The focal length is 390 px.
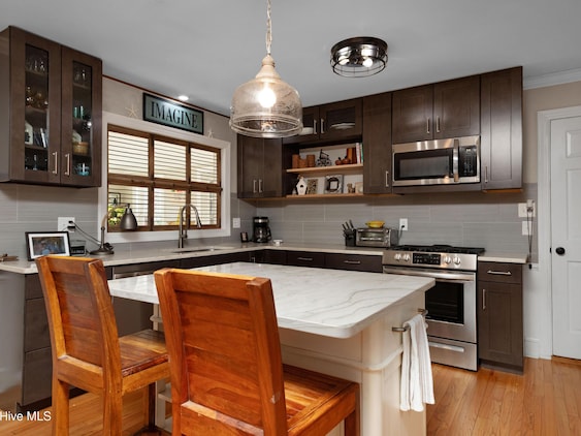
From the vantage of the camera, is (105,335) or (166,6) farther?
(166,6)

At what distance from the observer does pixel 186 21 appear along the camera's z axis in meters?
2.47

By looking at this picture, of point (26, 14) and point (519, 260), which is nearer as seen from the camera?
point (26, 14)

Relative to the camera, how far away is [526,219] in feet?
11.4

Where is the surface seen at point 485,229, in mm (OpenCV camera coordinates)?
(1833, 111, 3650)

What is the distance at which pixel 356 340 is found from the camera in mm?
1447

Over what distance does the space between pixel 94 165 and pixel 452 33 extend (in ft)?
9.11

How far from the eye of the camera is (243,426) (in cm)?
110

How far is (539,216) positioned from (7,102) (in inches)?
166

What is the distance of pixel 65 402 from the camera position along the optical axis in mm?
1567

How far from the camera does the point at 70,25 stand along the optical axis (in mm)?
2519

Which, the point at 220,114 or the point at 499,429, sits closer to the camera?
the point at 499,429

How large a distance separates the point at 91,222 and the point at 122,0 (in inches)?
70.6

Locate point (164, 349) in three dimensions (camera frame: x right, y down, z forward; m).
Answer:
(-0.55, 0.57, 1.68)

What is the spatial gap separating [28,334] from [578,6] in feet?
12.5

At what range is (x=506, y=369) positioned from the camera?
10.2ft

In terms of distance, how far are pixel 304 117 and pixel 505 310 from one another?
2.75 metres

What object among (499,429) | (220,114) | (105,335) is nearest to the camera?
(105,335)

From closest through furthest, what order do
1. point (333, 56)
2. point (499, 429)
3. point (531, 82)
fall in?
point (499, 429)
point (333, 56)
point (531, 82)

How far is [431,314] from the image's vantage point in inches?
131

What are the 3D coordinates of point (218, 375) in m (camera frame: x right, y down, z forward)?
(-0.21, 0.46, 1.14)

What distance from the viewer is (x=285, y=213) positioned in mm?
4937

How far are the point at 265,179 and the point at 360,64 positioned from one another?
6.76ft
